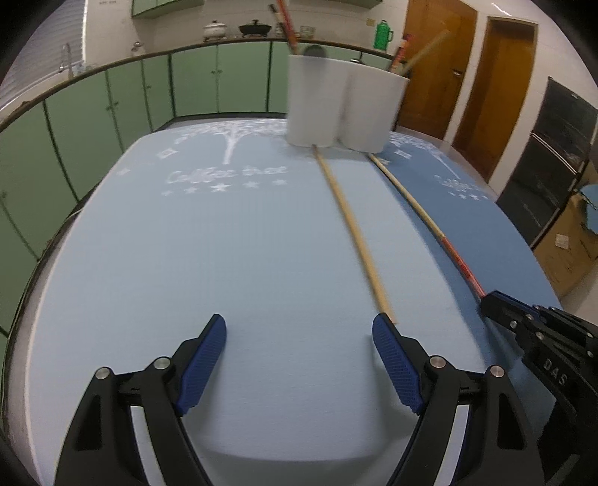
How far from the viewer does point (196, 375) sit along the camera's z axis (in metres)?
0.073

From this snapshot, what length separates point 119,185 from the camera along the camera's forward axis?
0.660 feet

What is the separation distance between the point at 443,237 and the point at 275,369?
18.3 cm

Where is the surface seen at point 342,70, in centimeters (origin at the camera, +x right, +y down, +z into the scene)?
(5.0, -20.9, 19.5)

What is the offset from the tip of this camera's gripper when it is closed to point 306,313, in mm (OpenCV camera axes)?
(5, 1, 4)

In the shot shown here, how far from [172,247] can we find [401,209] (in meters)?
0.210

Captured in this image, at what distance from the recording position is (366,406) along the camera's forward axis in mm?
100

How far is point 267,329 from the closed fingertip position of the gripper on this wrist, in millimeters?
20

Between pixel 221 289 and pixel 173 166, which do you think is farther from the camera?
pixel 173 166

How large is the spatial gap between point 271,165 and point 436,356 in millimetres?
232

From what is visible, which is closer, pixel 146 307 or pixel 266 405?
pixel 266 405

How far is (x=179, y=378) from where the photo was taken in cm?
6.5

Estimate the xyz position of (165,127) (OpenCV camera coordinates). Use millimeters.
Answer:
(-1243, -1180, 1627)

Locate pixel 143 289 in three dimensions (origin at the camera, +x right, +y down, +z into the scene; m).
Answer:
(-0.106, 0.024, 0.129)

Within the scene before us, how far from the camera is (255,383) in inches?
4.11

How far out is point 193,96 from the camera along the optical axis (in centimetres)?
159.5

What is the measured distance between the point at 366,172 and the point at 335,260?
5.69 inches

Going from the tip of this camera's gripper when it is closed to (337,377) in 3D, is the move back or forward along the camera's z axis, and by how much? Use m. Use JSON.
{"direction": "back", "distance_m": 0.020}

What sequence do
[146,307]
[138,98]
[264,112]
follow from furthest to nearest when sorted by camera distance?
[264,112] > [138,98] > [146,307]

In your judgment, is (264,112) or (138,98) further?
(264,112)

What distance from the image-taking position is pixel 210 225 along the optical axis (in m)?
0.172

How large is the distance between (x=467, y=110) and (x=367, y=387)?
311.6 cm

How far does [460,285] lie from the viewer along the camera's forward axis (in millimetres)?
157

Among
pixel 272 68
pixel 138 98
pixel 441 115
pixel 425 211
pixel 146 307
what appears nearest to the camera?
pixel 146 307

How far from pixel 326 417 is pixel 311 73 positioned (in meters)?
0.304

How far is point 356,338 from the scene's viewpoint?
4.96 inches

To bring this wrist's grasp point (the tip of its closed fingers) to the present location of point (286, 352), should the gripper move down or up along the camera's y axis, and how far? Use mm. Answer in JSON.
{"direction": "down", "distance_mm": 19}
